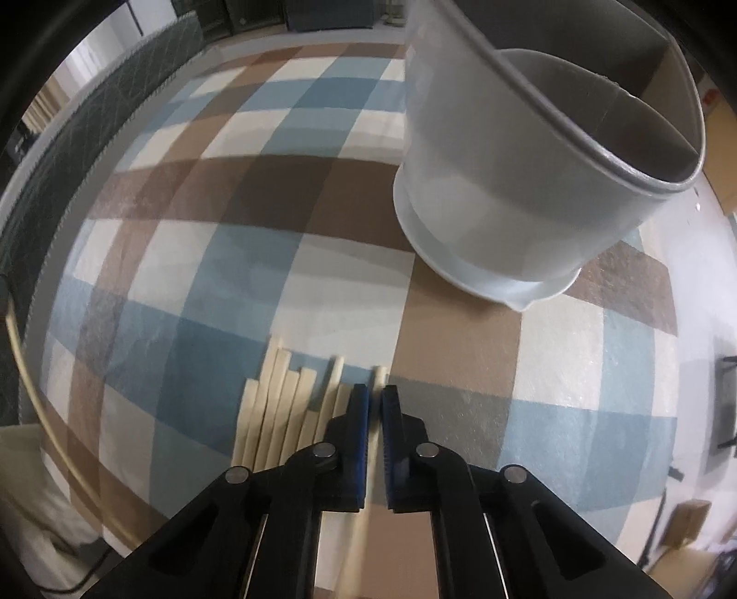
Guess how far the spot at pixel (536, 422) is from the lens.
12.1 cm
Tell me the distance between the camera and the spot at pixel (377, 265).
14.3 cm
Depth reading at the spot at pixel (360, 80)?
19.5 cm
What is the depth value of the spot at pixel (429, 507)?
6.5 cm
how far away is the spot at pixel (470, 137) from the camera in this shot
5.7 cm
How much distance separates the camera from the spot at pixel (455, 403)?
12.5 cm
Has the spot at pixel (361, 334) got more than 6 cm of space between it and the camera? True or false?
true
